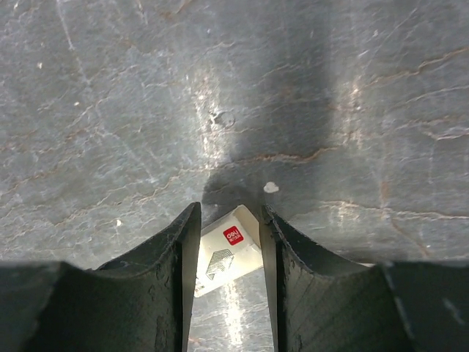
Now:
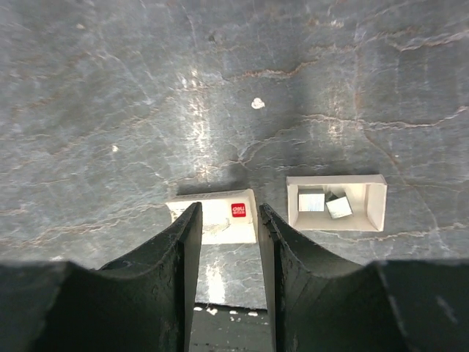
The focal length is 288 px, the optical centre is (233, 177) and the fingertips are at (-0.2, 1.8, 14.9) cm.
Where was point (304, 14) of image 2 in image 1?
[323, 98]
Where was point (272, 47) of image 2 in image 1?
[287, 131]
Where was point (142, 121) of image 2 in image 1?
[146, 198]
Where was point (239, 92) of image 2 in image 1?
[250, 175]
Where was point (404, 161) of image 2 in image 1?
[437, 252]
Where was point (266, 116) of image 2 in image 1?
[280, 200]
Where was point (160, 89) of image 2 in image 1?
[164, 169]
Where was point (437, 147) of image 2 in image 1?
out of view
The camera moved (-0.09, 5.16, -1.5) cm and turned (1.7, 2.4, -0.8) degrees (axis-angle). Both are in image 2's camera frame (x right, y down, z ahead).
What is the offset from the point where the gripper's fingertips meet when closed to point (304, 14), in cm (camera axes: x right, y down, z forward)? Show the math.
In image 1: (323, 98)
Lens distortion: small
Corrected for the turn = (323, 98) rotated by (-1.7, -2.4, 0.8) degrees = (310, 109)
Parallax in y = 109 - 14 = 95 px
Pixels from centre = 109 - 177 = -68 px
Depth = (focal length * move down - pixels from centre * move ahead) / parallax = (288 * 5.16 - (-68) * (-1.5)) / 95 = (1486.08 - 102) / 95 = 1384.08 / 95 = 14.6 cm
Right of the camera = (x - centre x) * depth / focal length = (304 - 233) * 14.6 / 288 = 3.6 cm
Down from the camera = (y - centre y) * depth / focal length = (14 - 177) * 14.6 / 288 = -8.3 cm
Offset = (right, down, depth) - fingertips = (3.6, -8.3, 14.6) - (-0.2, 1.8, 14.9) = (3.8, -10.1, -0.3) cm
Is that point where the fingertips would close? no
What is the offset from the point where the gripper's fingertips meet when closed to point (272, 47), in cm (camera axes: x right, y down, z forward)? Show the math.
In image 1: (287, 131)
Lens distortion: small
Corrected for the turn = (287, 131) rotated by (-1.7, -2.4, 0.8) degrees = (275, 141)
Parallax in y = 141 - 47 = 94 px
Pixels from centre = 141 - 177 = -36 px
Depth = (focal length * move down - pixels from centre * move ahead) / parallax = (288 * 5.16 - (-36) * (-1.5)) / 94 = (1486.08 - 54) / 94 = 1432.08 / 94 = 15.2 cm
Right of the camera = (x - centre x) * depth / focal length = (272 - 233) * 15.2 / 288 = 2.1 cm
Down from the camera = (y - centre y) * depth / focal length = (47 - 177) * 15.2 / 288 = -6.9 cm
Offset = (right, down, depth) - fingertips = (2.1, -6.9, 15.2) - (-0.2, 1.8, 14.9) = (2.3, -8.7, 0.3) cm
Is that point where the fingertips would close? no
